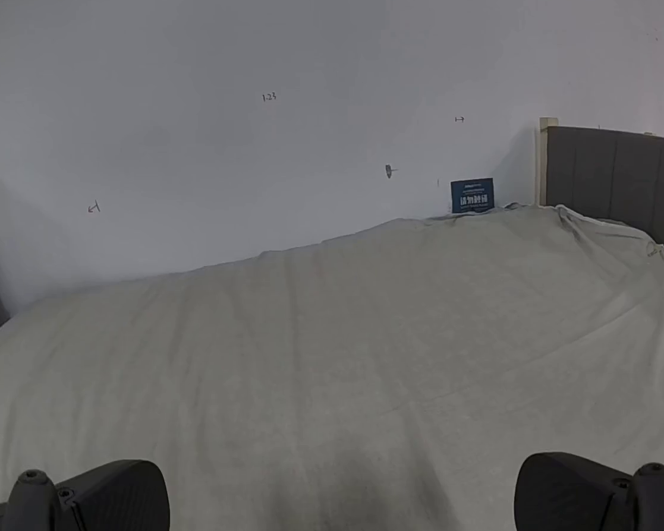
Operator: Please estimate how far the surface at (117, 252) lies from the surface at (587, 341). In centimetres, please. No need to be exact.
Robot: 126 centimetres.
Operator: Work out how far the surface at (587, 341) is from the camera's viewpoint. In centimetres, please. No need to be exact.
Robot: 39 centimetres.
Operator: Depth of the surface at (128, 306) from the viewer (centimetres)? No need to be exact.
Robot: 77 centimetres.
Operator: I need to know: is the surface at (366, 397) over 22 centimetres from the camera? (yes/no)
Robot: Yes.
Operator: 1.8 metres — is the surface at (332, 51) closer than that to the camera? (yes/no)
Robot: Yes.
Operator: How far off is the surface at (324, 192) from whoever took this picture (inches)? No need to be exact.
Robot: 42 inches.
